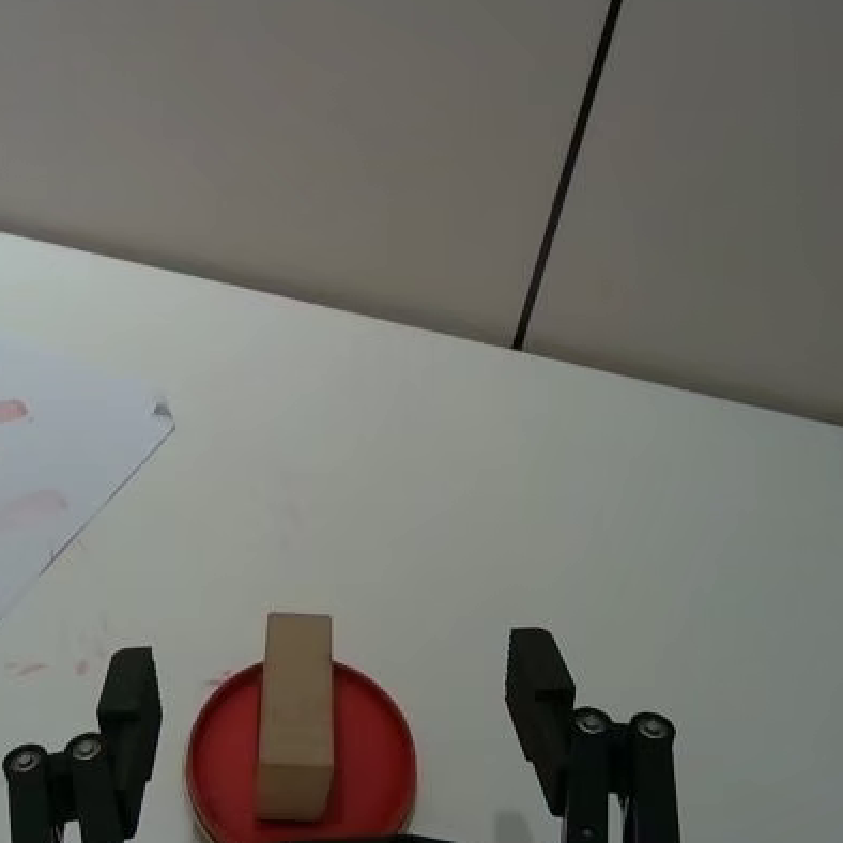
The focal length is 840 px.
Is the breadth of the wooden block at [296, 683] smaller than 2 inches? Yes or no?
Yes.
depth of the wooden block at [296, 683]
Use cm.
22.0 centimeters.
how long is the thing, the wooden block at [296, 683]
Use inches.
2.1 inches.
